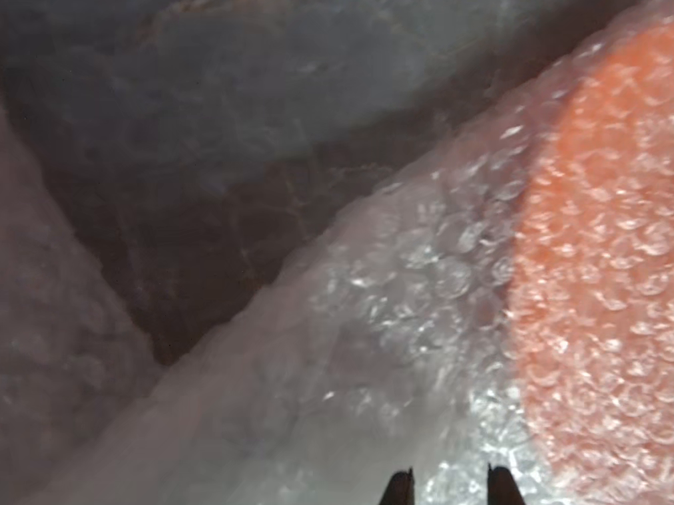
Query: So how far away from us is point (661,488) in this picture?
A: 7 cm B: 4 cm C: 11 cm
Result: C
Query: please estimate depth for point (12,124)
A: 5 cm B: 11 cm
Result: B
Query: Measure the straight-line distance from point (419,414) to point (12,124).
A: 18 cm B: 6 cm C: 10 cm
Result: C
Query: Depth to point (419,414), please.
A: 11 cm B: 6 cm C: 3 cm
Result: A
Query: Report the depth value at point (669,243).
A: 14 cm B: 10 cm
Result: B
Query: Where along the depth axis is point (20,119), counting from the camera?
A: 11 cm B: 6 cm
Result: A
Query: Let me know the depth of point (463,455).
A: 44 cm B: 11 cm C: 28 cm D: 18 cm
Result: B
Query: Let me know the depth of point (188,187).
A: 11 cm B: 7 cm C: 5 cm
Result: A
